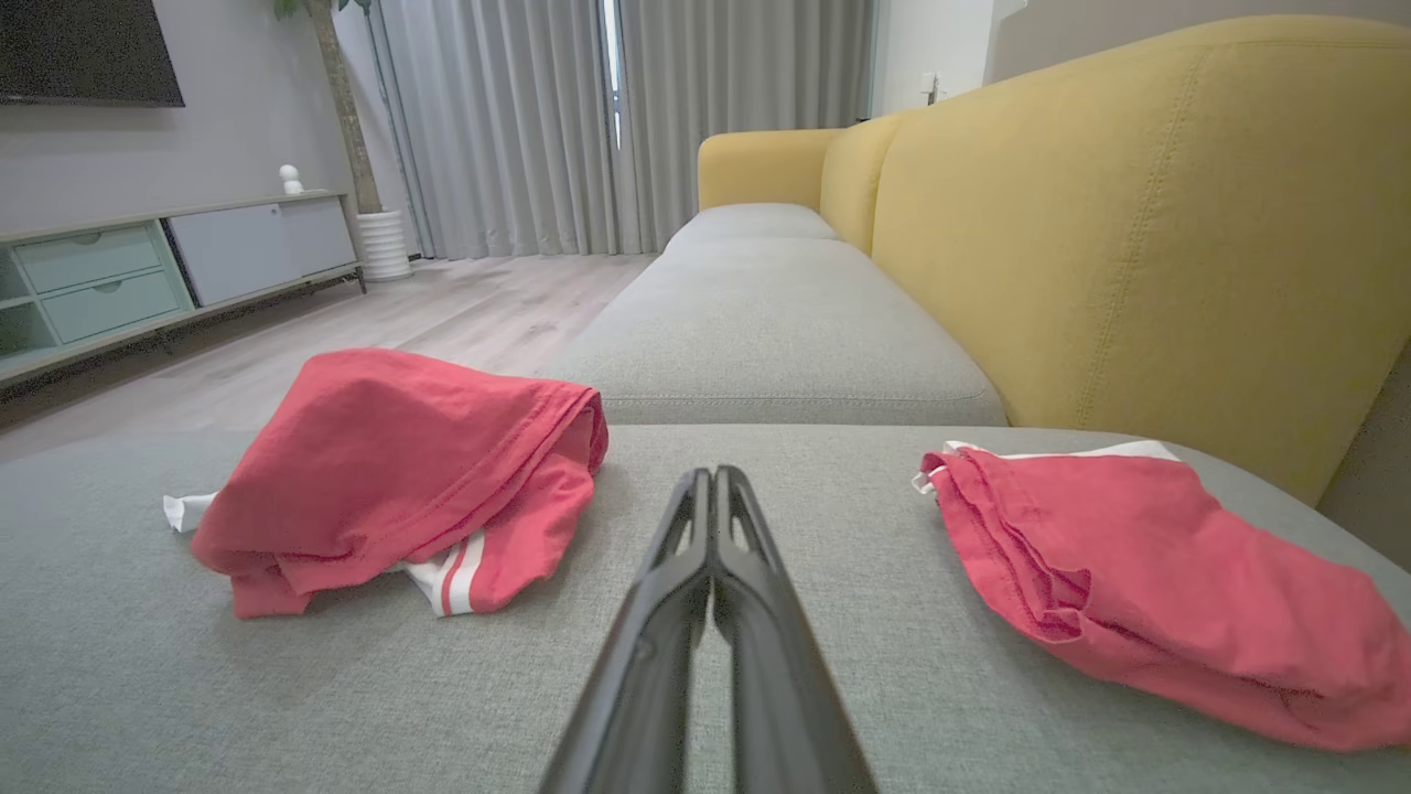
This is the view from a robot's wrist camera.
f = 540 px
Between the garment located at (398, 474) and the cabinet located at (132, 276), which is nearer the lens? garment
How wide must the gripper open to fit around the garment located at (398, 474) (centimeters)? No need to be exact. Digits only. 11
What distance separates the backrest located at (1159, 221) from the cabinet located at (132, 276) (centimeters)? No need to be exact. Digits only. 257
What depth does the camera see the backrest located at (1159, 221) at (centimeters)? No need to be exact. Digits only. 45
